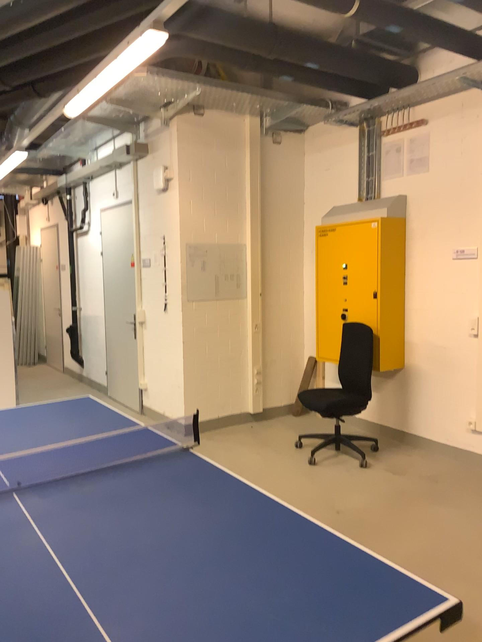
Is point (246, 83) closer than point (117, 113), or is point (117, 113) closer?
point (246, 83)

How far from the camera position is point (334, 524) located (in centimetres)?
330

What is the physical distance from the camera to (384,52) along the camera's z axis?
3807 millimetres

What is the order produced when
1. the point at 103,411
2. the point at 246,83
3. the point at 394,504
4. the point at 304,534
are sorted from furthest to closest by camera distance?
the point at 246,83, the point at 394,504, the point at 103,411, the point at 304,534

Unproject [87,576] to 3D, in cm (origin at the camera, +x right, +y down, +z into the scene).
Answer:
(-41, 70, 143)

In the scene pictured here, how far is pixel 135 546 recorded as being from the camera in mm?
1582

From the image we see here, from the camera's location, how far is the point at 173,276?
4934mm

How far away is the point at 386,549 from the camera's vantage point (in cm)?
298

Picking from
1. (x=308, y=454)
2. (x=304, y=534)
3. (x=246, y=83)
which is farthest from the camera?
(x=308, y=454)

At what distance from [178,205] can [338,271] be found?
5.15 feet

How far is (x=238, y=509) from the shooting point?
1822 millimetres

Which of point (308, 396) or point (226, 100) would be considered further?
point (226, 100)

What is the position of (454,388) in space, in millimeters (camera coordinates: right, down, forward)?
(1710, 597, 4270)

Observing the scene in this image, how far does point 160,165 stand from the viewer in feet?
16.1

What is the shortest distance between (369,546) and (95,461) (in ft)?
5.68

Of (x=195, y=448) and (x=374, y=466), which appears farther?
(x=195, y=448)

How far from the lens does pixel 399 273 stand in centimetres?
462

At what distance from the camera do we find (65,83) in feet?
12.7

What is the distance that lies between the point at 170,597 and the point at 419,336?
362 centimetres

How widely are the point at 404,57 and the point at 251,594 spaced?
12.9 feet

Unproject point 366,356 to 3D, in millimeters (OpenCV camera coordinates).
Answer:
(1054, 351, 4457)

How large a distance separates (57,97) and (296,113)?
2098 mm

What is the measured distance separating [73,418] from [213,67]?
8.55 feet
